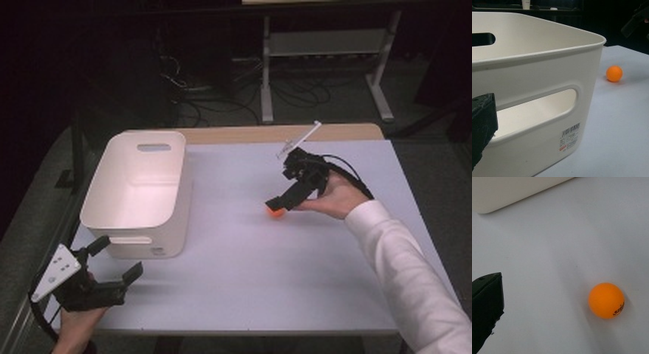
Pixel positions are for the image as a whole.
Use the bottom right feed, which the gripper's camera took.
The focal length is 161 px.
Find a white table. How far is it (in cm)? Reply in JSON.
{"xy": [563, 243], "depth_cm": 24.0}
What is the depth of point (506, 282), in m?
0.22
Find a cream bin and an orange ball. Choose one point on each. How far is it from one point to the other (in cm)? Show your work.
Cream bin: at (500, 191), depth ~ 23.8 cm
Orange ball: at (606, 300), depth ~ 16.7 cm
Offset across the image ~ 20.3 cm
Depth offset = 23.8 - 16.7 = 7.1 cm
Total distance = sqrt(offset across the image**2 + depth offset**2) = sqrt(20.3**2 + 7.1**2) = 21.5 cm
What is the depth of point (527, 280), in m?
0.22
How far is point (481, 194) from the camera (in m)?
0.23
